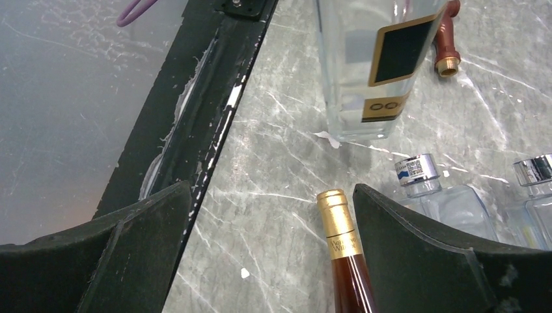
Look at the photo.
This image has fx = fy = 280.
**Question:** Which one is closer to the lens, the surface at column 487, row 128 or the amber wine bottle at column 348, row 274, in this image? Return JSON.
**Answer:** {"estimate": "amber wine bottle at column 348, row 274"}

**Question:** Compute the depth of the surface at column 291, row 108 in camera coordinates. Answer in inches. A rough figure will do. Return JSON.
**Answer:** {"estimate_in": 14}

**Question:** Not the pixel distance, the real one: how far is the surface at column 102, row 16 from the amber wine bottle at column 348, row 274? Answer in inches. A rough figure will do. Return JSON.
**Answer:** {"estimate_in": 19}

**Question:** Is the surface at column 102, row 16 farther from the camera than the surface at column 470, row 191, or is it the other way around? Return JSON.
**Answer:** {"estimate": "surface at column 102, row 16"}

